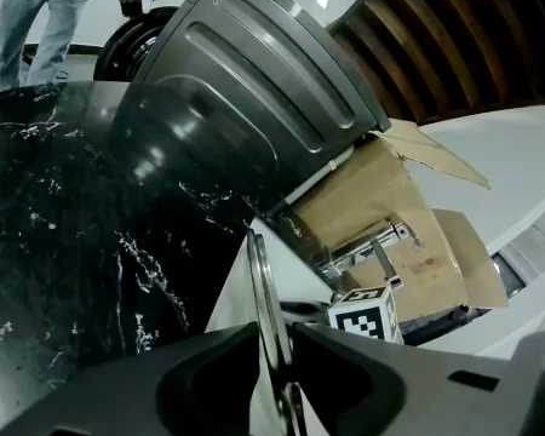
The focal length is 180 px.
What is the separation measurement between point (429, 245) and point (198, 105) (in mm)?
614

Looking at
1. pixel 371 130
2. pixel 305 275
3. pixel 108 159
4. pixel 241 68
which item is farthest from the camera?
pixel 371 130

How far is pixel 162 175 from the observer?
162mm

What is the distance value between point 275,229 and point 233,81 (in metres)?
0.335

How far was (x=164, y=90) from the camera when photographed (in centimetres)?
26.9

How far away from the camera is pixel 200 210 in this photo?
174mm

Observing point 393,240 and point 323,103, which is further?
point 323,103

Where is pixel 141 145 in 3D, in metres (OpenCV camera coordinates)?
(-0.134, -0.077, 0.160)

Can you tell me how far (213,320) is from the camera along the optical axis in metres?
0.117

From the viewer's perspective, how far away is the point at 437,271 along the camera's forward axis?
356 mm

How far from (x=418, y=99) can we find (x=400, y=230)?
191.4 centimetres

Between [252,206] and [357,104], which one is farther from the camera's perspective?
[357,104]

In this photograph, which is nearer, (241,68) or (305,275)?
(305,275)

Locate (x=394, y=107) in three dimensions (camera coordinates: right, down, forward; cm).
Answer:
(123.7, -116.6, 155.2)

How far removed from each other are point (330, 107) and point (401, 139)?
0.245 meters

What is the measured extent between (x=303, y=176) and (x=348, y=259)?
0.799 feet

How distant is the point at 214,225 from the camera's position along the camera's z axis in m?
0.177

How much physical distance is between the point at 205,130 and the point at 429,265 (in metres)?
0.570

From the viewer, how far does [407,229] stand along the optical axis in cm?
30.2

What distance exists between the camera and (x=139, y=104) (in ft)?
0.643

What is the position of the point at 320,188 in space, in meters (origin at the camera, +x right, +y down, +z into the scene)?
(0.132, -0.084, 0.499)

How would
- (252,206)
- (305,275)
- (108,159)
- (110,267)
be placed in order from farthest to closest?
(305,275) > (252,206) > (108,159) > (110,267)

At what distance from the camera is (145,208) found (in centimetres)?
12.7
